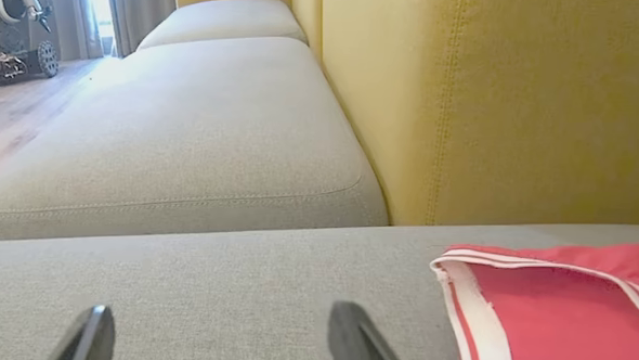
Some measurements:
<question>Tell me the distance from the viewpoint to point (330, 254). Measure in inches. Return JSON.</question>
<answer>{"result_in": 17.2}</answer>
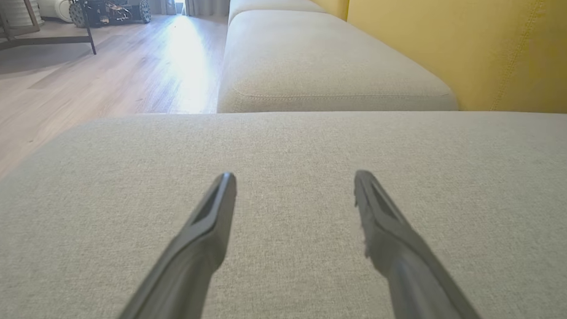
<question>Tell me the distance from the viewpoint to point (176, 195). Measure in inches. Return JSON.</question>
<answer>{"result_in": 11.5}</answer>
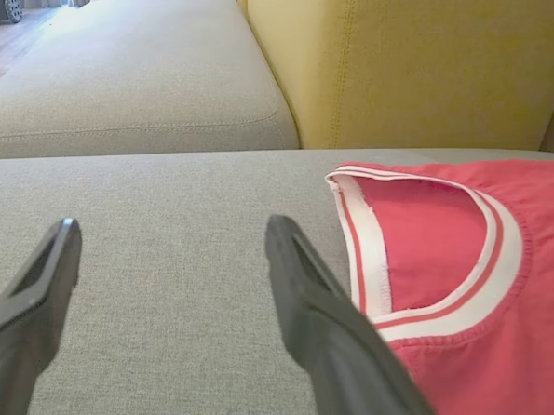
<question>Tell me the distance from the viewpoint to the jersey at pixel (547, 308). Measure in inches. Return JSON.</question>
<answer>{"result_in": 10.0}</answer>
